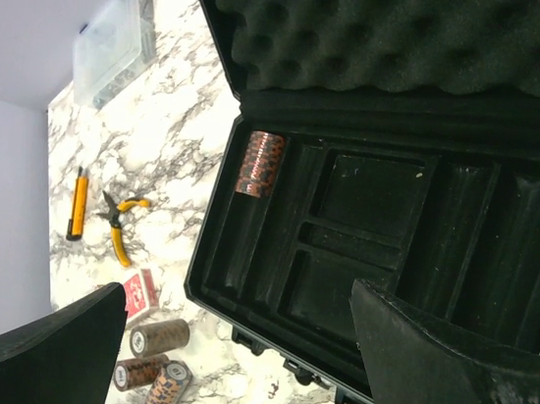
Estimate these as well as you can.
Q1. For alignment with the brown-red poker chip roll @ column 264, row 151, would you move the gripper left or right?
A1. right

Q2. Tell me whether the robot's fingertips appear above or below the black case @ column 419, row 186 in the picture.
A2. below

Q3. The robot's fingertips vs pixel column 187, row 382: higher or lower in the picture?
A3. higher

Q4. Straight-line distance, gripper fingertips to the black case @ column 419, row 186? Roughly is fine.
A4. 9 inches

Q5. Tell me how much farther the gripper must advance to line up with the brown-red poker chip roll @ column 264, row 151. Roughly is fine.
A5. 10 inches

